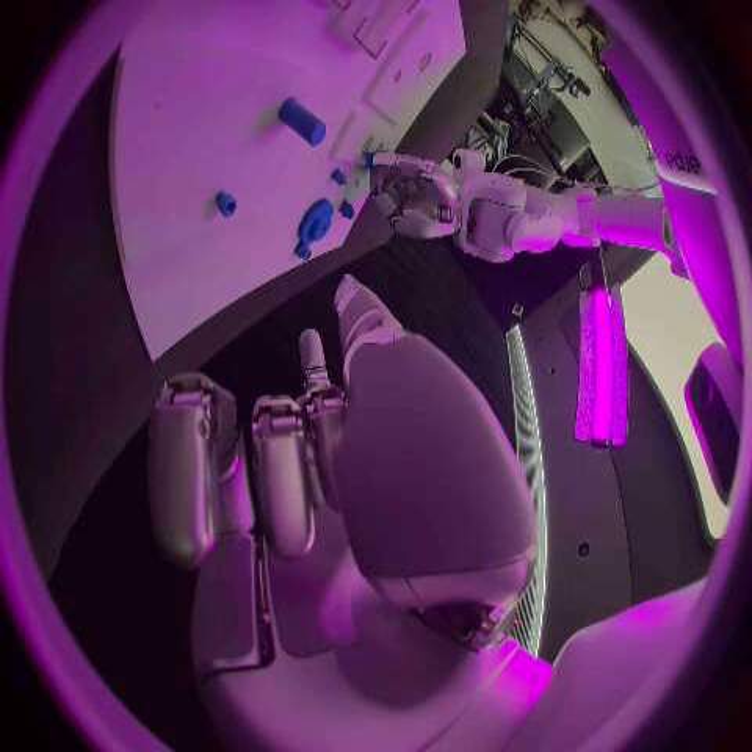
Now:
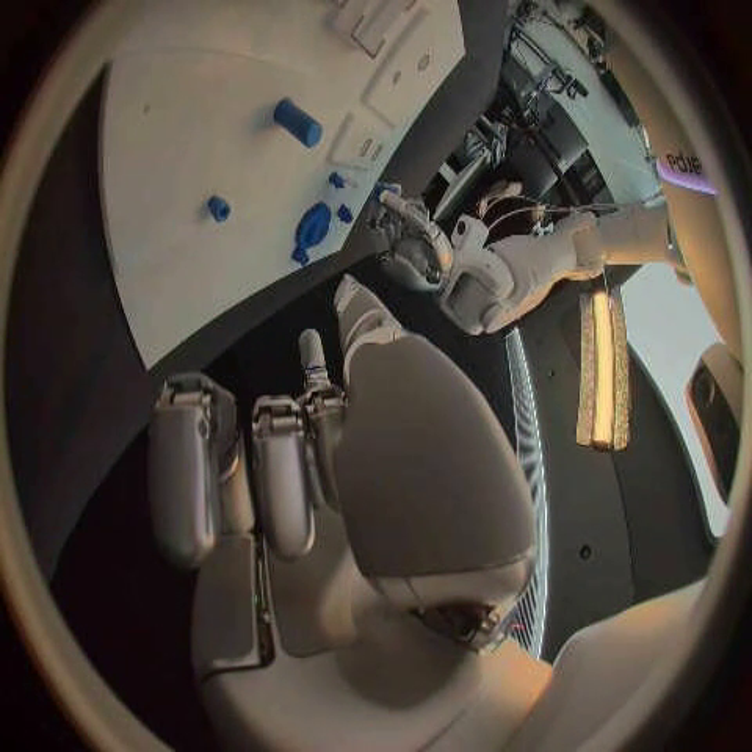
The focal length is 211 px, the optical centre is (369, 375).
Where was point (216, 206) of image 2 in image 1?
[224, 201]
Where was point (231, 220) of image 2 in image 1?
[237, 215]
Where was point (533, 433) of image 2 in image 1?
[533, 431]
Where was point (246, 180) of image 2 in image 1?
[252, 177]
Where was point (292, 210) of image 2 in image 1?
[295, 206]
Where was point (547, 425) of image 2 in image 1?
[547, 423]
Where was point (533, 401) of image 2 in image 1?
[533, 398]
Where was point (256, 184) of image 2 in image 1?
[261, 180]
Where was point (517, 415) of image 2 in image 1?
[517, 413]
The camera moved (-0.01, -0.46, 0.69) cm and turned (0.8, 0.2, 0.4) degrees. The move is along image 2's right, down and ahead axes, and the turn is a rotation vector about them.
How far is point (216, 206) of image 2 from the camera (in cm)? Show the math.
Match in image 1: (224, 201)
Lens distortion: too large to triangulate
Depth: about 10.6 cm
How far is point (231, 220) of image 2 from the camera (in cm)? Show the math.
Match in image 1: (237, 215)
Lens distortion: too large to triangulate
Depth: about 14.0 cm
